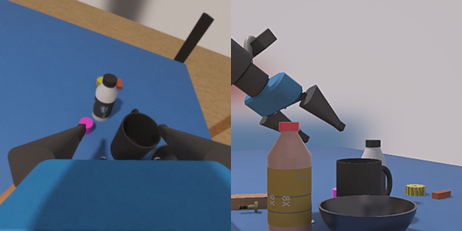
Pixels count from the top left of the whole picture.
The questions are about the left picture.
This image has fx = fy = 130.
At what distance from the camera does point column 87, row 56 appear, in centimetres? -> About 51.8 centimetres.
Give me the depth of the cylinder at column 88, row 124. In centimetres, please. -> About 29.0 centimetres.
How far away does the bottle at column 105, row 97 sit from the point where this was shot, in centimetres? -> About 27.3 centimetres.
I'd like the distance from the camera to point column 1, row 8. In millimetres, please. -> About 588 millimetres.
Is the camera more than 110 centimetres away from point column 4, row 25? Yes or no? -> No.
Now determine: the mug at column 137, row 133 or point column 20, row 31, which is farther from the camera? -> Point column 20, row 31.
